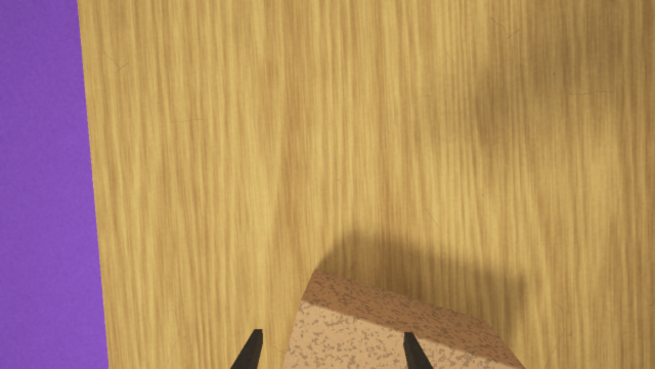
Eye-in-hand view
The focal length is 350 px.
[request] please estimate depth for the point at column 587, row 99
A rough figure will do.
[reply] 26 cm
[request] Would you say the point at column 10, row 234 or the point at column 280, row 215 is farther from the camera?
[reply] the point at column 10, row 234
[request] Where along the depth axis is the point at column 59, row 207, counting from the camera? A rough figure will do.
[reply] 133 cm
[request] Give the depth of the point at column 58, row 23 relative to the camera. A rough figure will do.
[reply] 129 cm
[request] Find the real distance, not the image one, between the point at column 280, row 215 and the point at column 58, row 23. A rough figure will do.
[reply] 152 cm
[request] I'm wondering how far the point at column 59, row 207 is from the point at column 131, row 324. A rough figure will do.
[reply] 133 cm
